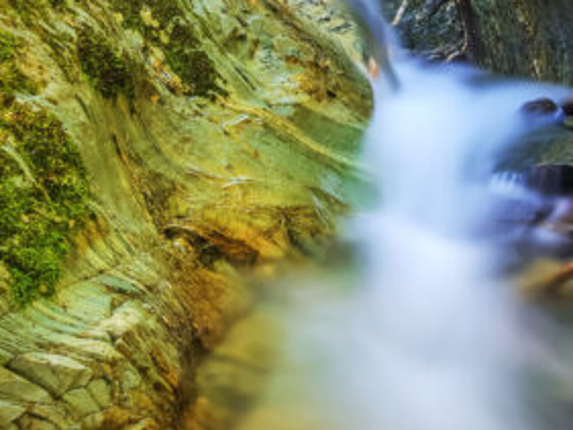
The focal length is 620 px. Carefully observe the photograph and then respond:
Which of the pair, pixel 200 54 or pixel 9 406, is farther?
pixel 200 54

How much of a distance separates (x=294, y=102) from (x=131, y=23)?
1779mm

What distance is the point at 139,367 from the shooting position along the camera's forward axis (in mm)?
3283

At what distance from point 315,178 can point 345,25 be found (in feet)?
16.6

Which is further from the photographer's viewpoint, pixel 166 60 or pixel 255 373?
pixel 166 60

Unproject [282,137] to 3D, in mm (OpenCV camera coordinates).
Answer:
(-29, -755, 5905)

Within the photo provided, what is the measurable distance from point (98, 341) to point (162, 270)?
0.95 meters

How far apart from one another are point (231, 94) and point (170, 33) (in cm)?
79

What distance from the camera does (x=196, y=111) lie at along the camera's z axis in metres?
5.52

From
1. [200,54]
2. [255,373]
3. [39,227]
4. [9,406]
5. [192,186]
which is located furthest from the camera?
[200,54]

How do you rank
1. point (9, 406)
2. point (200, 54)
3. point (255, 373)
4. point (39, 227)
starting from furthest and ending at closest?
1. point (200, 54)
2. point (255, 373)
3. point (39, 227)
4. point (9, 406)

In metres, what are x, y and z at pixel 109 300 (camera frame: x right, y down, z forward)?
(-0.94, 0.45, 3.45)

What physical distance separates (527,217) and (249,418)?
13.2ft

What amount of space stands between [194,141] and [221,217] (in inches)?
30.9

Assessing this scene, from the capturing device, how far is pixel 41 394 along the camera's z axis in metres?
2.85

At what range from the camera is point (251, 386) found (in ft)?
13.0

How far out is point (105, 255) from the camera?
12.0ft

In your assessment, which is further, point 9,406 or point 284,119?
point 284,119

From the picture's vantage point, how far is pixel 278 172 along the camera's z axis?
5.60 meters

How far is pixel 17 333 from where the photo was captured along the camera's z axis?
294 centimetres

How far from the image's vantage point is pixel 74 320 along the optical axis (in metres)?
3.21

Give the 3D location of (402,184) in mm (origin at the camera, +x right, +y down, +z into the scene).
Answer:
(1328, -358, 6910)

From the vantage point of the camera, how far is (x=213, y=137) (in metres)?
5.39
